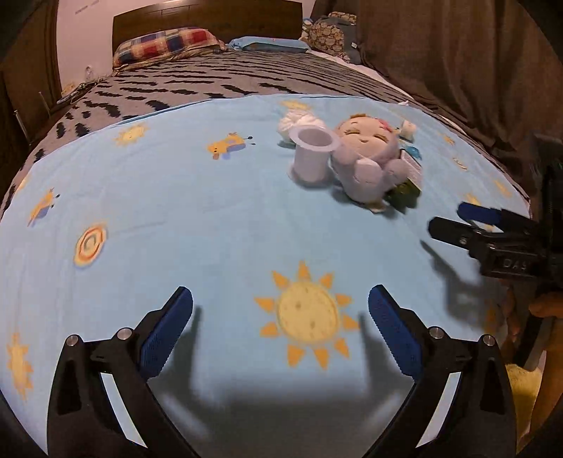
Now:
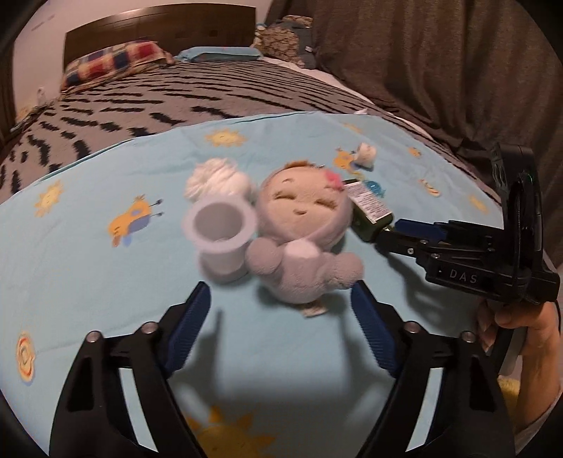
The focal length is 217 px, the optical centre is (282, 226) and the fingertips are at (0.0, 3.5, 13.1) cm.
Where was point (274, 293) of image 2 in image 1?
[347, 191]
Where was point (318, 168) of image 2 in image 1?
[374, 118]
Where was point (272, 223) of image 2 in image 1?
[345, 146]
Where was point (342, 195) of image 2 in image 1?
[391, 135]
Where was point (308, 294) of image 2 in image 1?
[374, 188]
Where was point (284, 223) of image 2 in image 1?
[353, 147]
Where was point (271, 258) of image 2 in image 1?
[350, 155]
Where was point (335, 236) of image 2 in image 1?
[387, 160]
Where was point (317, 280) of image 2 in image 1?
[380, 178]
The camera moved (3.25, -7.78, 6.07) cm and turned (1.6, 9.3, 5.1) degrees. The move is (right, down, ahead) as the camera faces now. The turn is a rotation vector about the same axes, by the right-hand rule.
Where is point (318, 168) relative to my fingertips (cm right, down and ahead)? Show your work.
In image 1: (374, 118)
Lens distortion: too large to triangulate
Depth ≈ 16.6 cm
Right of the camera ≈ 2.9 cm
Down from the camera ≈ -4.6 cm
Offset = (right, down, depth) − fingertips = (2.9, -4.6, 16.6) − (0.0, 3.5, 13.1) = (2.9, -8.1, 3.5) cm
Between the fingers? no
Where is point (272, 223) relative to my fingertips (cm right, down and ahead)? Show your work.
In image 1: (345, 146)
Lens distortion: too large to triangulate
Depth ≈ 15.1 cm
Right of the camera = (x − centre x) × depth / focal length = (272 − 282) × 15.1 / 217 = -0.7 cm
Down from the camera = (y − centre y) × depth / focal length = (223 − 226) × 15.1 / 217 = -0.2 cm
Offset = (right, down, depth) − fingertips = (-0.7, -0.2, 15.1) − (0.0, 3.5, 13.1) = (-0.7, -3.7, 2.0) cm
Between the fingers? no
